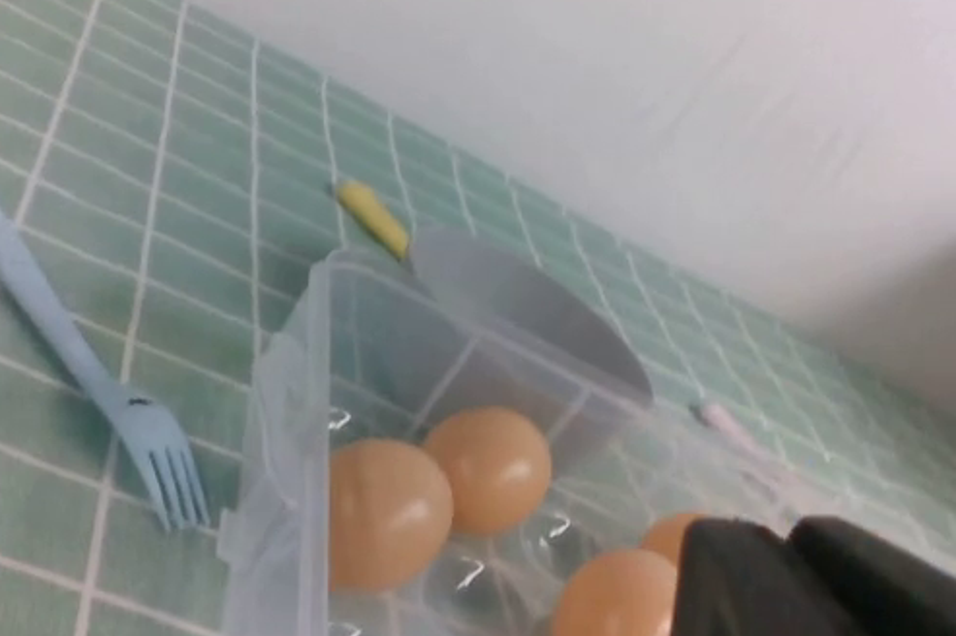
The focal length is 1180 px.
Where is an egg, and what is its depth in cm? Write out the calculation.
Location: (493, 454)
Opposite edges: (471, 409), (515, 523)
Size in pixels = √((515 − 471)² + (523 − 409)²) = 122 px
Real size ≈ 4.2 cm
Distance from the camera = focal length × real size / size in pixels = 1180 × 4.2 / 122 = 40.6 cm
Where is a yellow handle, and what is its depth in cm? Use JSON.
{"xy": [359, 198], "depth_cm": 61.5}
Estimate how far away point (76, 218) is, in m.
0.459
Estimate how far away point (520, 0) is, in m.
0.747
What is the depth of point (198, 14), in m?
0.742
